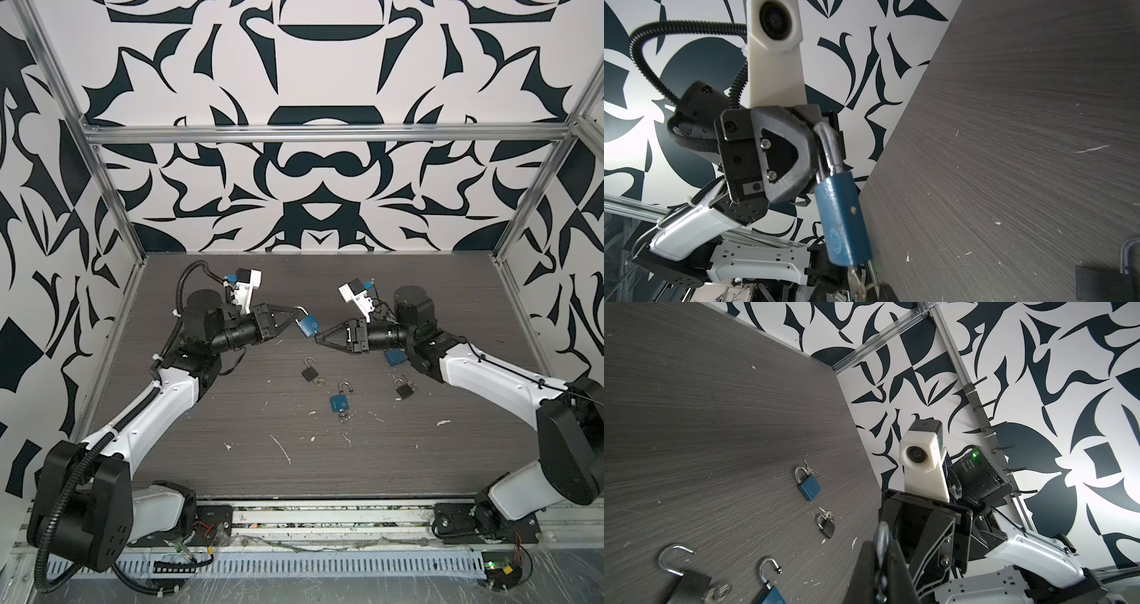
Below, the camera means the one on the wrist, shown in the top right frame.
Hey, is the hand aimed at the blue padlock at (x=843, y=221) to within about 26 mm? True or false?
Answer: False.
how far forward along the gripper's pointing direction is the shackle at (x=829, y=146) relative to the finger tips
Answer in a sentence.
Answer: Only counting the approach direction, the shackle at (x=829, y=146) is forward of the fingertip plane by 0.022 m.
